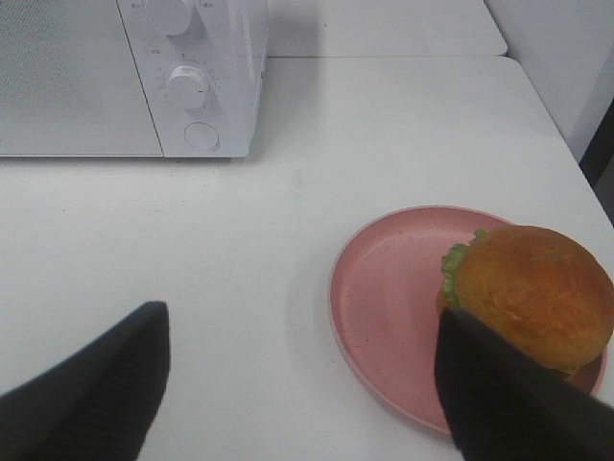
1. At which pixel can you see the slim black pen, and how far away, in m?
Can't see any slim black pen
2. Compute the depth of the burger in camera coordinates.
0.283 m
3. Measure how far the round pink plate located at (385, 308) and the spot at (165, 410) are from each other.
0.186 m
